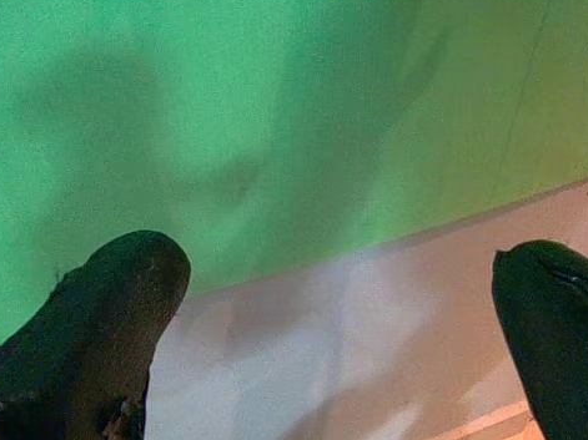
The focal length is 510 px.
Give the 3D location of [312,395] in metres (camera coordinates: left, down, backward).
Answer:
(-0.020, 0.185, -0.535)

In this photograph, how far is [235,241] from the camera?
32.8 centimetres

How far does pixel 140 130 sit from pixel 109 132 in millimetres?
15

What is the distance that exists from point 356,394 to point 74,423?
55.1 cm

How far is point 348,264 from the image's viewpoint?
397mm

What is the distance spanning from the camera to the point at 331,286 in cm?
40.8

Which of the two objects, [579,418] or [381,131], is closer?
[579,418]

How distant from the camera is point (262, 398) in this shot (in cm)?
49.4

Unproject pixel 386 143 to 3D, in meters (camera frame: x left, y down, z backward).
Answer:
(-0.058, -0.048, -0.322)

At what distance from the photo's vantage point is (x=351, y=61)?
0.28 metres

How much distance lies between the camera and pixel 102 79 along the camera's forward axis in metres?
0.23

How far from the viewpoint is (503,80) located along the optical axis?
0.32 metres

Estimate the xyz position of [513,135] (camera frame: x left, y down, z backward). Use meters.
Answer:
(-0.153, -0.059, -0.356)

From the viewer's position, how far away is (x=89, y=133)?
246 millimetres

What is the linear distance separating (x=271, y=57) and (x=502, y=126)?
177 millimetres

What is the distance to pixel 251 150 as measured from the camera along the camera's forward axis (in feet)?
0.94

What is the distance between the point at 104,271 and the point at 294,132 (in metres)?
0.22

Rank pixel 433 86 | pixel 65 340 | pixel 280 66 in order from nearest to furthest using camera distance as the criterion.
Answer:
pixel 65 340, pixel 280 66, pixel 433 86

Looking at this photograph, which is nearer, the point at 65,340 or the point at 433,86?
the point at 65,340

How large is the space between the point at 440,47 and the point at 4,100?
224 mm

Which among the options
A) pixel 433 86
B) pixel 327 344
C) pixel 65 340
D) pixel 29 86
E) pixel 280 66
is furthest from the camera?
pixel 327 344

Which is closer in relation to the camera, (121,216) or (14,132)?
(14,132)

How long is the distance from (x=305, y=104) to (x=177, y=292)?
20.1 cm
